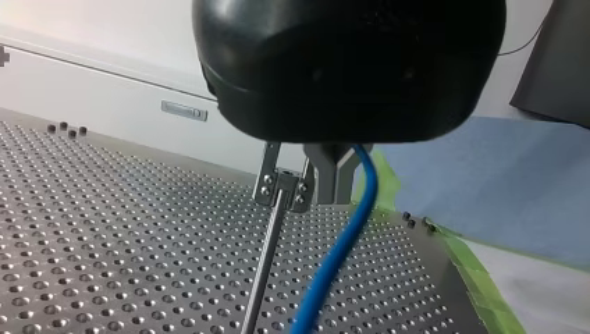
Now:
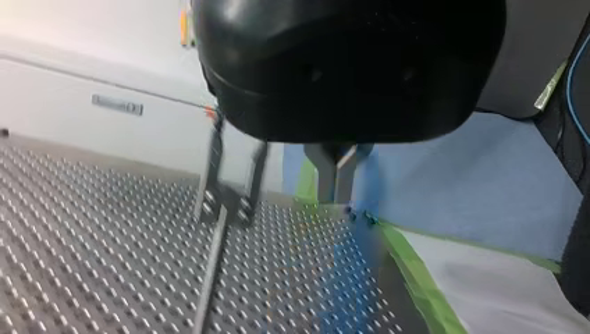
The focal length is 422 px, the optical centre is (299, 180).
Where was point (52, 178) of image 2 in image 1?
[122, 172]
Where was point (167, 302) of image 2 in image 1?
[223, 289]
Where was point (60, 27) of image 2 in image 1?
[136, 38]
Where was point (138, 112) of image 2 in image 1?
[203, 117]
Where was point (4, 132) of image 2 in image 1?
[83, 130]
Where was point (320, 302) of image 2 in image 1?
[374, 302]
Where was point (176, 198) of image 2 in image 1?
[235, 195]
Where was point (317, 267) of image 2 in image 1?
[373, 269]
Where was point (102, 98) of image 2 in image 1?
[169, 103]
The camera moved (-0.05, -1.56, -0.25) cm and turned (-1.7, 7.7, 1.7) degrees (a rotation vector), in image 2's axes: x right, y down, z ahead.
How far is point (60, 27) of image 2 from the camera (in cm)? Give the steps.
Same point in image 1: (136, 38)
Lens distortion: small
Without the rotation = (136, 38) rotated by (1.7, -7.7, -1.7) degrees = (60, 20)
Disparity in y = 20 - 27 = -7 px, too small to triangulate
Depth: about 120.6 cm
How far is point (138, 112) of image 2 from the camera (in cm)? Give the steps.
Same point in image 1: (203, 117)
Lens distortion: small
Without the rotation = (203, 117) rotated by (1.7, -7.7, -1.7) degrees = (138, 105)
Disparity in y = 105 - 112 = -7 px, too small to triangulate
Depth: about 104.1 cm
